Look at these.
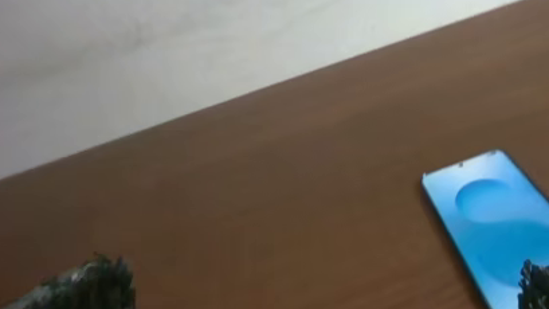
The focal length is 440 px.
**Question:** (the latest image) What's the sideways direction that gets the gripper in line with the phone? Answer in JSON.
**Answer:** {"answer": "right"}

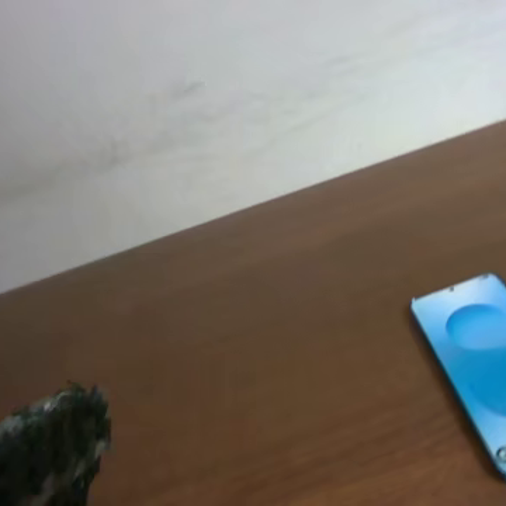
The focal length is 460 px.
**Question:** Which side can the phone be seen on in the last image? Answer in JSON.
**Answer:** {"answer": "right"}

